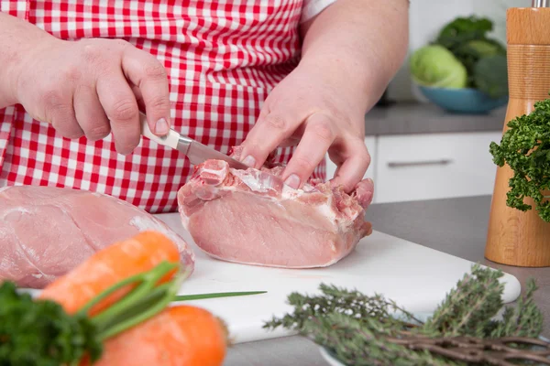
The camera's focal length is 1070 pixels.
the green cabbage span (meters): 0.17
the green cabbage range from camera (meters): 2.99
range the green cabbage near [437, 68] to the blue bowl near [462, 100] (meters): 0.13
measured depth of the blue bowl (meters): 2.92
